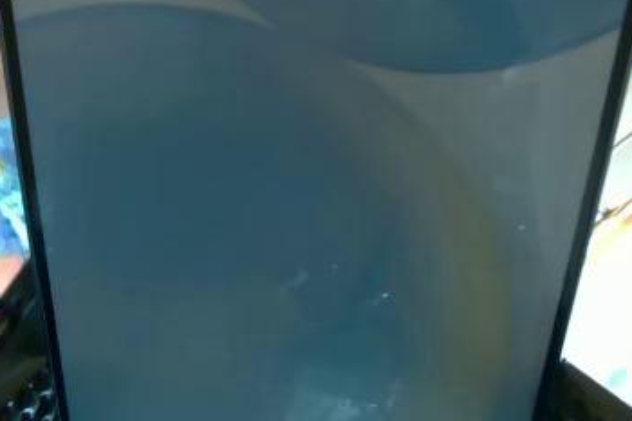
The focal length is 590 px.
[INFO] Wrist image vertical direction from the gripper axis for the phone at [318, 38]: up
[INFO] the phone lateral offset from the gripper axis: 5 millimeters to the right
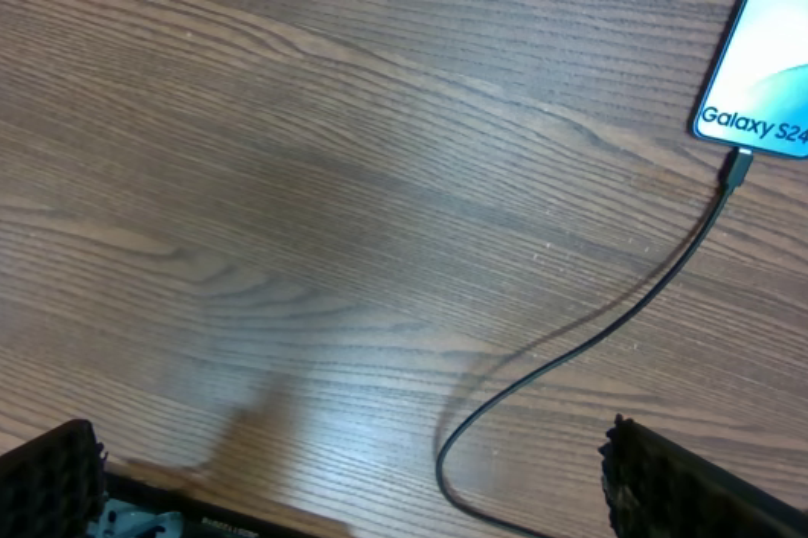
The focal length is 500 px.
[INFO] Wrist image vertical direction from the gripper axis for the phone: up
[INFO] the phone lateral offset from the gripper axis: 255 millimeters to the right
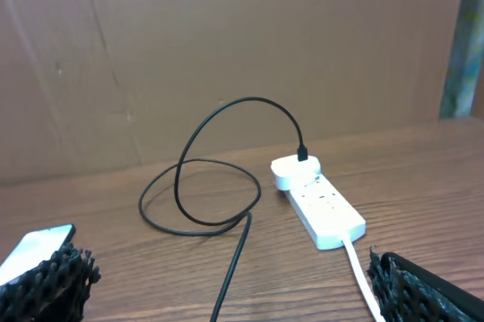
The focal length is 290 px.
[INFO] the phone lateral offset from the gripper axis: 283 millimeters to the left
